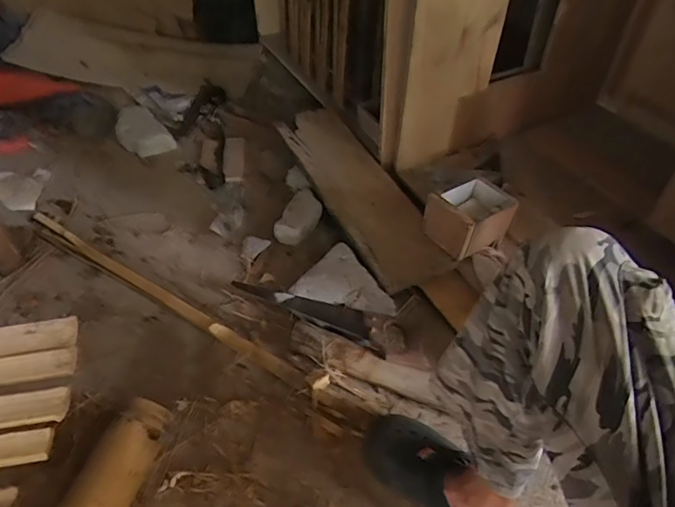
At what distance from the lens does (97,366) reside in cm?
100.2

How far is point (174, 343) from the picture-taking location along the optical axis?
3.328ft

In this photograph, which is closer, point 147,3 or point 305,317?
point 305,317

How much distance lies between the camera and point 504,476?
2.105ft

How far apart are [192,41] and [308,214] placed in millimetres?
1115

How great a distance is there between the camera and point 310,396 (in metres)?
0.916

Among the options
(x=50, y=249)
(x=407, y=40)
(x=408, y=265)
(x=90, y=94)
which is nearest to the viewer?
(x=407, y=40)

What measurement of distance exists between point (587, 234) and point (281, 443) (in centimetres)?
62.7

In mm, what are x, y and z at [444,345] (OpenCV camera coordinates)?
(212, 183, 971)

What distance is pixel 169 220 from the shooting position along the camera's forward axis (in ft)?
4.240

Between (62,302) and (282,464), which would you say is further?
(62,302)

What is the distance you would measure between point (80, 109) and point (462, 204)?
1.290 m

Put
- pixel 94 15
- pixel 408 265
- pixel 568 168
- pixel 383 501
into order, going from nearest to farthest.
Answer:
pixel 383 501
pixel 408 265
pixel 568 168
pixel 94 15

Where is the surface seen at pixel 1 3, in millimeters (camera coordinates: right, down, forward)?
(-1252, -929, 1819)

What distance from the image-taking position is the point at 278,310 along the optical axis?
1027mm

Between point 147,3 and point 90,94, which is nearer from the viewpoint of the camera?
point 90,94

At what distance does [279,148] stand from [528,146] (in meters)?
0.690

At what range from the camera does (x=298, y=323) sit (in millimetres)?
984

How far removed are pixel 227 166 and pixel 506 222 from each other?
80.3 centimetres

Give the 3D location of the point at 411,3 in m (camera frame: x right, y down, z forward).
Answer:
(0.154, -0.520, 1.016)

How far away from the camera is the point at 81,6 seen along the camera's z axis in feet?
5.852

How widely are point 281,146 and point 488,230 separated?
68.0 cm

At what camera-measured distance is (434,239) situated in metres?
1.062
